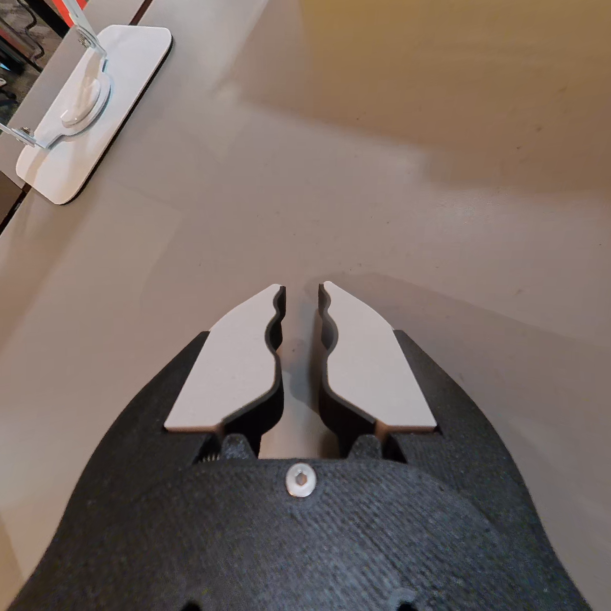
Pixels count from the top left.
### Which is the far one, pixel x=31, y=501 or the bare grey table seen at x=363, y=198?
The farther one is pixel x=31, y=501.

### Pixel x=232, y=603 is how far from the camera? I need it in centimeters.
Maybe 3.7 centimeters.

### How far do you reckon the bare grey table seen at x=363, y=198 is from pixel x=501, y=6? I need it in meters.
About 0.143 meters.

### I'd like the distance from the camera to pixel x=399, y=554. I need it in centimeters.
Roughly 4.1 centimeters.

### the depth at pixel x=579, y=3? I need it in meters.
Its depth is about 0.141 meters.

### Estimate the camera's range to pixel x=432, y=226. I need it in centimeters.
It's about 14.1 centimeters away.

